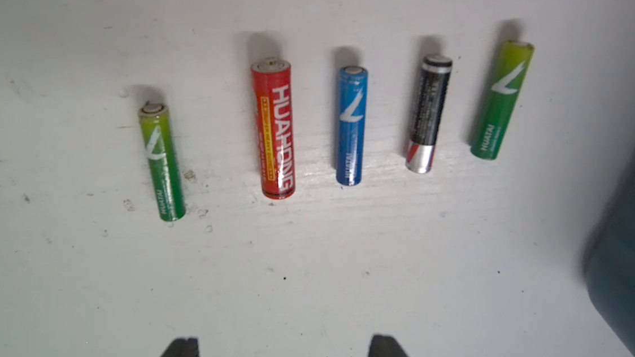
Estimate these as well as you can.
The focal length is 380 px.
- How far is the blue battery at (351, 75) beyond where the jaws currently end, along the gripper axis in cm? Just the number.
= 6.4
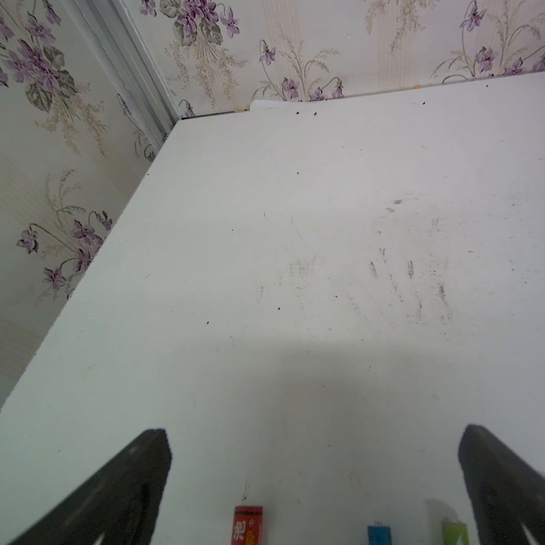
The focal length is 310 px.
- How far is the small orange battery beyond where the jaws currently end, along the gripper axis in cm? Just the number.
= 1.6
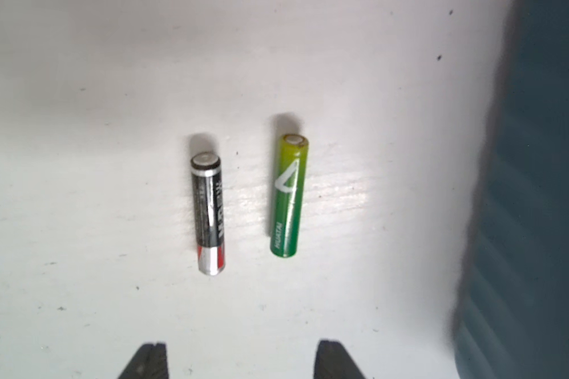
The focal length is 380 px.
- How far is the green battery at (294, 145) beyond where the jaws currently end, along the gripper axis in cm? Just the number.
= 4.8
